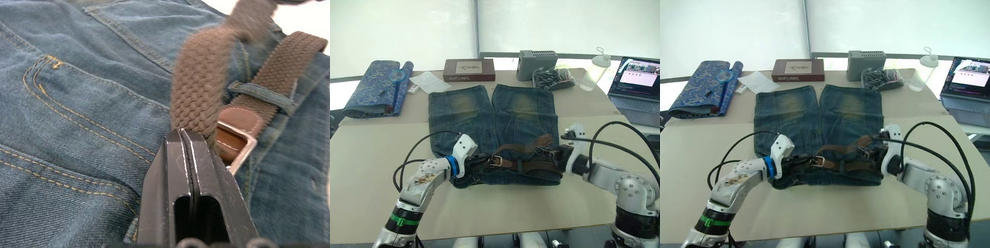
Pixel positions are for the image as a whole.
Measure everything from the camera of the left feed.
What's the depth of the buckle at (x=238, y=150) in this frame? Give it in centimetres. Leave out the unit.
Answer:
9.9
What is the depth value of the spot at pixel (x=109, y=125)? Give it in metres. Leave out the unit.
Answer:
0.127
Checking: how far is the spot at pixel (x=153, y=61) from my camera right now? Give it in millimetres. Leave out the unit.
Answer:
181
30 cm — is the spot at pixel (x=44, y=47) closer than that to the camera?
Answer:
yes
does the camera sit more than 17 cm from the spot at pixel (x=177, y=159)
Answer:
no
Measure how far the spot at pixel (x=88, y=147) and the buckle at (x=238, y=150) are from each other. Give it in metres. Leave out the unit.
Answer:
0.082
